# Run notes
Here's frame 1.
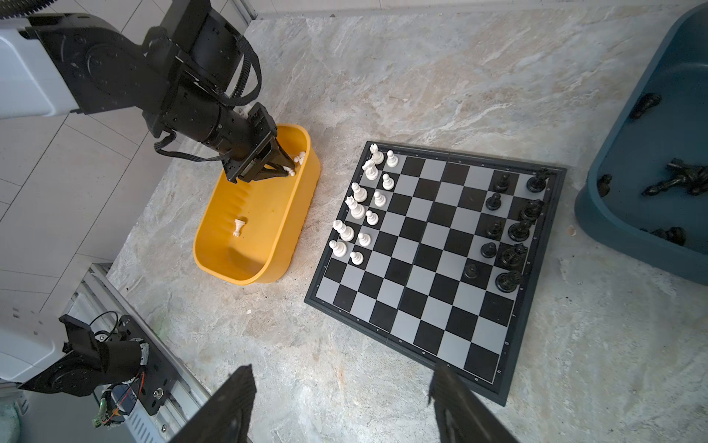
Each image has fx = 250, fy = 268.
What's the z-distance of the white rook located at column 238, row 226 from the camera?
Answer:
45.6 centimetres
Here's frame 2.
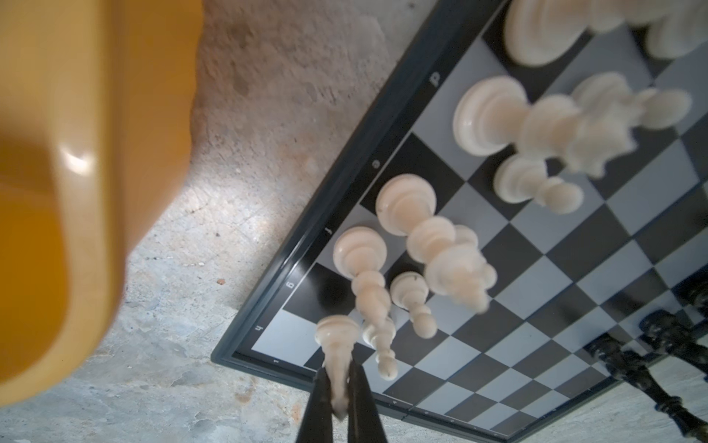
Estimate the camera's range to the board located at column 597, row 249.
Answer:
11.0 centimetres
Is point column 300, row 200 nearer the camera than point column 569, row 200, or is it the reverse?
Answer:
point column 569, row 200
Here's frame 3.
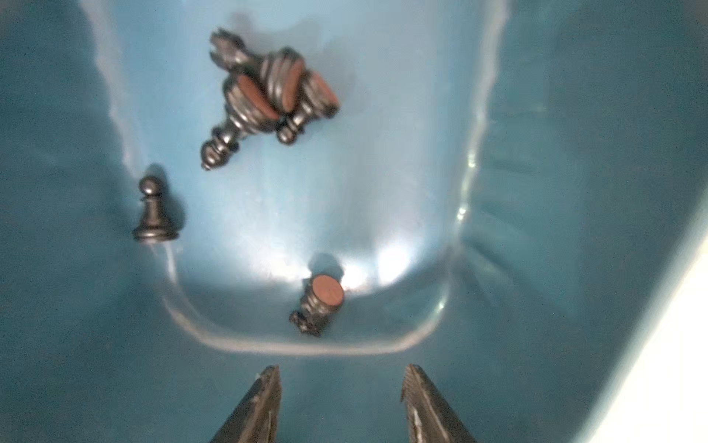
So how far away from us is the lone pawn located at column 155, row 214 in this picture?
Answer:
11.2 centimetres
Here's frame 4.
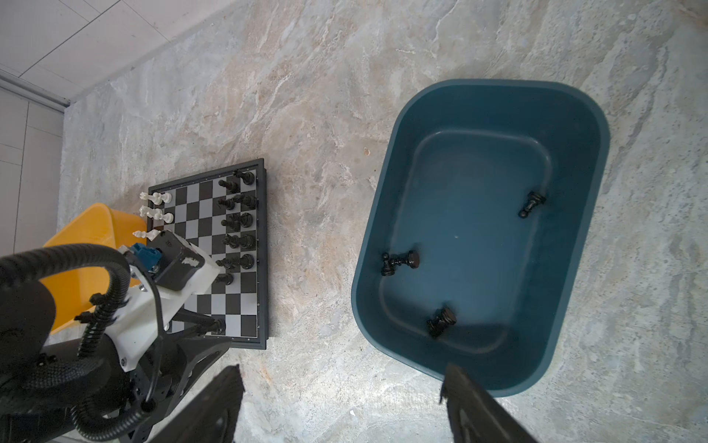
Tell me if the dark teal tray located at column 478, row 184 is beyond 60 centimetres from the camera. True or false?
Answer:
false
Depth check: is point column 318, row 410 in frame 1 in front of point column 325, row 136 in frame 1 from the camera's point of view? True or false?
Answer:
true
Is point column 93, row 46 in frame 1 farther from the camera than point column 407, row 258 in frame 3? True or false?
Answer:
true
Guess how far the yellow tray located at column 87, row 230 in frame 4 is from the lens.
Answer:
46.8 centimetres
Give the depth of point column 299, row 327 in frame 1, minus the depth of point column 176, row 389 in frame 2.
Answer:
21.0 centimetres
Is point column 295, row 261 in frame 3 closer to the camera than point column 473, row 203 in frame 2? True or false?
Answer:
false
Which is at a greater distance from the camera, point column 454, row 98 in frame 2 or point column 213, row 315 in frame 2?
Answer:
point column 213, row 315 in frame 2
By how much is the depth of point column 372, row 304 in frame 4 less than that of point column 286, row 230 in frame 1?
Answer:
8.1 centimetres
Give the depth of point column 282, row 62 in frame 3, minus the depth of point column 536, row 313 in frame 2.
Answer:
-3.8 centimetres
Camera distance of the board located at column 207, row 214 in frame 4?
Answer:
38.8 centimetres
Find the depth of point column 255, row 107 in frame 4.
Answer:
39.9 centimetres
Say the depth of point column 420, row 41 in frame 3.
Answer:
9.1 centimetres
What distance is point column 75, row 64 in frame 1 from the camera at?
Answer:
20.3 centimetres
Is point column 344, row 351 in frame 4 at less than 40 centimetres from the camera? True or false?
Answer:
true
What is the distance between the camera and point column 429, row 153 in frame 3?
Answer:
10.6 centimetres
